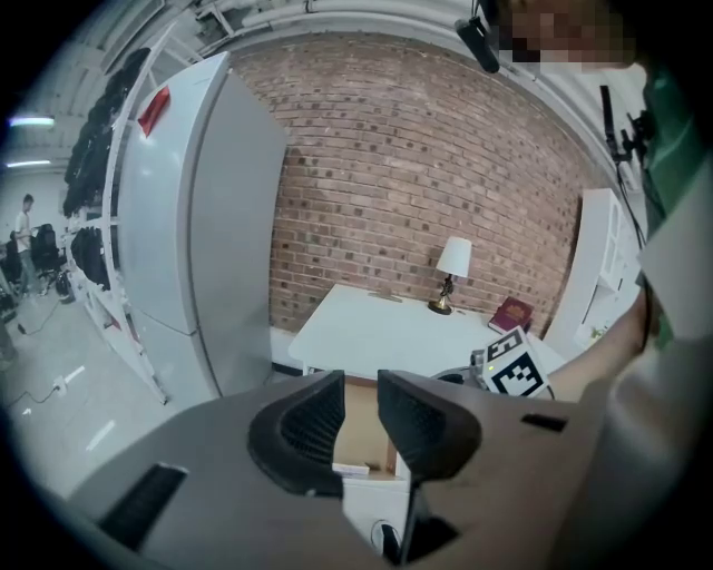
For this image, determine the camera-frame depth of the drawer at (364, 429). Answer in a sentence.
Seen from the camera, the drawer at (364, 429) lies at a depth of 44.4 cm.
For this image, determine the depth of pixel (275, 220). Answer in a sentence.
Seen from the camera, pixel (275, 220) lies at a depth of 85.4 cm.
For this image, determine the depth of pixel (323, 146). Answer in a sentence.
Seen from the camera, pixel (323, 146) lies at a depth of 72.9 cm.
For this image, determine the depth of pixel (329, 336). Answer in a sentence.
Seen from the camera, pixel (329, 336) lies at a depth of 47.4 cm.
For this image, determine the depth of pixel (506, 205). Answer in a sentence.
Seen from the camera, pixel (506, 205) lies at a depth of 74.9 cm.
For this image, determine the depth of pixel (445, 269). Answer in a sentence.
Seen from the camera, pixel (445, 269) lies at a depth of 73.5 cm.
